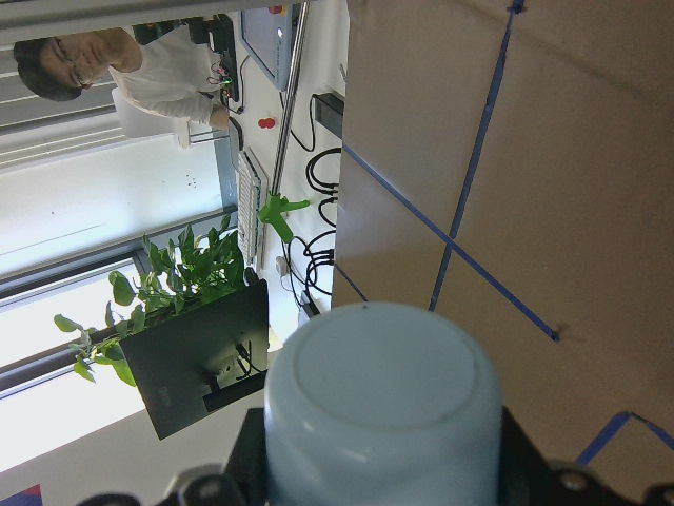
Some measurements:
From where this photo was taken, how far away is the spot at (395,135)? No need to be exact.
59 cm, roughly.

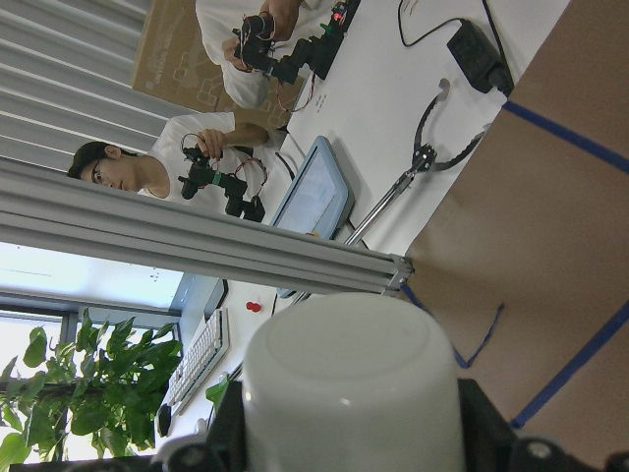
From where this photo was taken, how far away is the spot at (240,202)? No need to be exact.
122 cm, roughly.

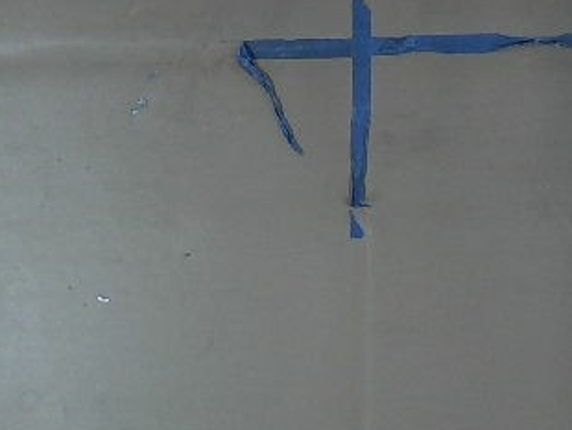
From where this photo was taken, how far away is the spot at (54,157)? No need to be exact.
46 cm, roughly.

